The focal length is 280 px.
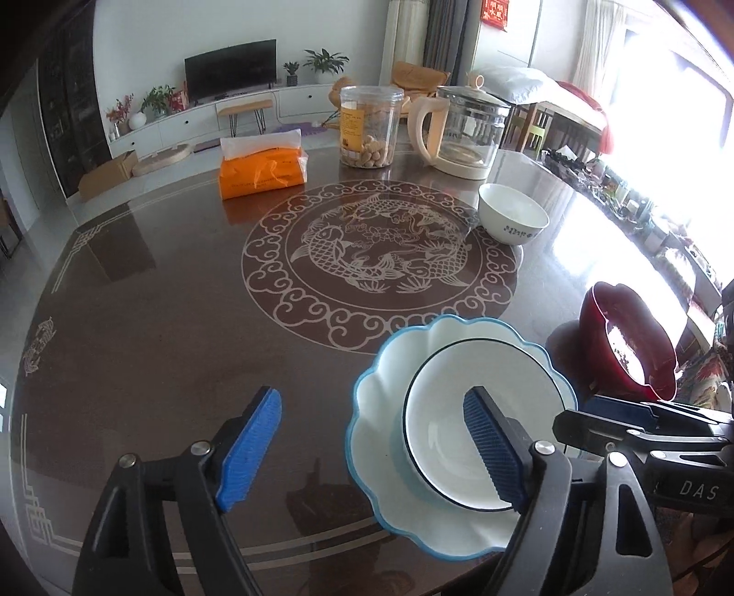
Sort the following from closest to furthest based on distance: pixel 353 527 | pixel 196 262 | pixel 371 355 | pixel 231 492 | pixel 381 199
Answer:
pixel 231 492
pixel 353 527
pixel 371 355
pixel 196 262
pixel 381 199

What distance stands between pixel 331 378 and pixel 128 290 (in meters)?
0.298

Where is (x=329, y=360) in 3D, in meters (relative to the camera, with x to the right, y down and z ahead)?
(-0.036, 0.039, 0.240)

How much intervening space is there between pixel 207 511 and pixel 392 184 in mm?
485

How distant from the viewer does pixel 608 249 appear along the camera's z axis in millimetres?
426

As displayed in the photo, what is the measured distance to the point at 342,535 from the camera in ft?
0.508

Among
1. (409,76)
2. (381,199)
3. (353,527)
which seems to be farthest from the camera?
(409,76)

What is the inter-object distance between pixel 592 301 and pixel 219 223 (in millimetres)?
489

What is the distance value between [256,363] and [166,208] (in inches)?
15.00

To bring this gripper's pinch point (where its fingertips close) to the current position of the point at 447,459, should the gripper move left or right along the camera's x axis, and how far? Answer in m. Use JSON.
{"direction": "right", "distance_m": 0.048}

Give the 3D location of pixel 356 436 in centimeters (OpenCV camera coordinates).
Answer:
(-0.9, 7.0, 15.4)

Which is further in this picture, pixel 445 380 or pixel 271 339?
pixel 271 339

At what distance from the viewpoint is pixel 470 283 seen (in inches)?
12.28

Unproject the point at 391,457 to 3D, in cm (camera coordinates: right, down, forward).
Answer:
(1.2, 8.6, 15.5)

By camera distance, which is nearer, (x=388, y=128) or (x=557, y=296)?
(x=557, y=296)

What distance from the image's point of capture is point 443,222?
383mm

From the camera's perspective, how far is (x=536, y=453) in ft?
0.226

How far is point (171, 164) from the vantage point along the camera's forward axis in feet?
5.462

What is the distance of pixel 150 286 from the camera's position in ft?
0.896

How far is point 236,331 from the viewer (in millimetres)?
249

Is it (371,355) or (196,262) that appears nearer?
(371,355)

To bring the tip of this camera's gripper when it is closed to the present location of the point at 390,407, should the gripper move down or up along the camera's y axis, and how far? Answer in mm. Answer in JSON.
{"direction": "down", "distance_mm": 28}

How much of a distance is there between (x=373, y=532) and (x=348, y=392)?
0.115 meters

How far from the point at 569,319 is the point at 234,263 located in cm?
41.7

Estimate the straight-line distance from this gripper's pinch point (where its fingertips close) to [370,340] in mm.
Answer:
126

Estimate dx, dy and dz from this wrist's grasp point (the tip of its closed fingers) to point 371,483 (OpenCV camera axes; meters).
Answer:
(0.000, 0.059, 0.008)

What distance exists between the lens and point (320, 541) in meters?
0.150
